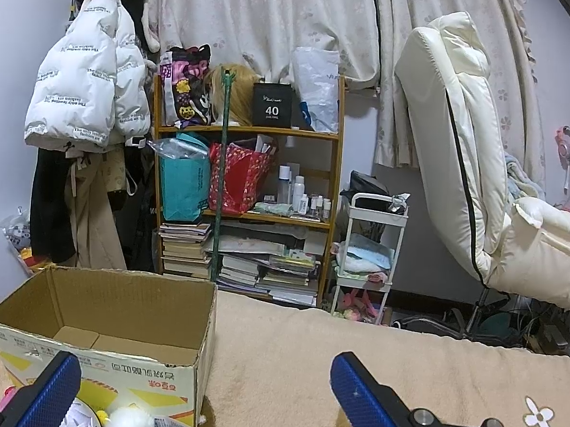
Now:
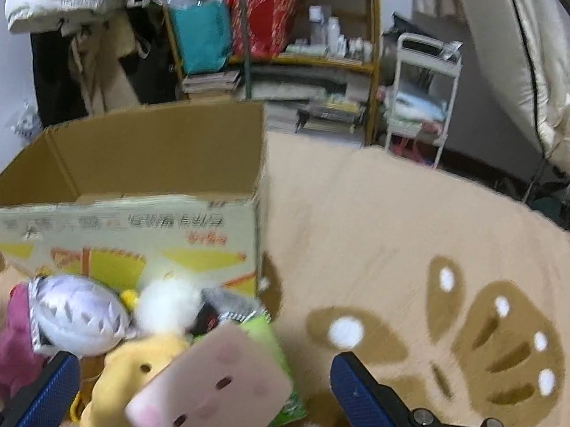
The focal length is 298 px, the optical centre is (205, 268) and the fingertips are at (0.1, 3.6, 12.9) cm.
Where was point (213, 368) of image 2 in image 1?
out of view
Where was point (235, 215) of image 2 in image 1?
[182, 373]
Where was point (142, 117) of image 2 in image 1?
[124, 280]
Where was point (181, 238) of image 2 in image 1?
[144, 383]
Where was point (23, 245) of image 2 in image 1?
[23, 360]
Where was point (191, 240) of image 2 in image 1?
[151, 385]
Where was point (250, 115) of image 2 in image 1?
[204, 296]
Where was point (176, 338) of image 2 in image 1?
out of view
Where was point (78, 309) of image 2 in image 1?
[71, 416]
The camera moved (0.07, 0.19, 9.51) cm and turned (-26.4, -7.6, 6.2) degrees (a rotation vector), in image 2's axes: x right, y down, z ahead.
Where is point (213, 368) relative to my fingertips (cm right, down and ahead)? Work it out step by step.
In image 1: out of view, so can't triangulate
Depth by eye ≈ 12.8 cm
Right of the camera ≈ 0.3 cm
Down from the camera ≈ 4.5 cm
Offset = (right, down, depth) - fingertips = (0.3, 4.5, 12.8) - (0.1, 3.6, 12.9) = (0.2, 0.9, -0.1) cm
If I closed now, would that point be between the fingertips? yes
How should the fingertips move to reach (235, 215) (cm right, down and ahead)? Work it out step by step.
In image 1: (182, 373)
Lens distortion: too large to triangulate
Depth by eye ≈ 16.1 cm
Right of the camera = (x - centre x) * depth / focal length = (235 - 205) * 16.1 / 298 = 1.6 cm
Down from the camera = (y - centre y) * depth / focal length = (215 - 268) * 16.1 / 298 = -2.9 cm
Offset = (right, down, depth) - fingertips = (1.6, -2.9, 16.1) - (0.1, 3.6, 12.9) = (1.5, -6.5, 3.2) cm
If I closed now, would that point be between the fingertips? no
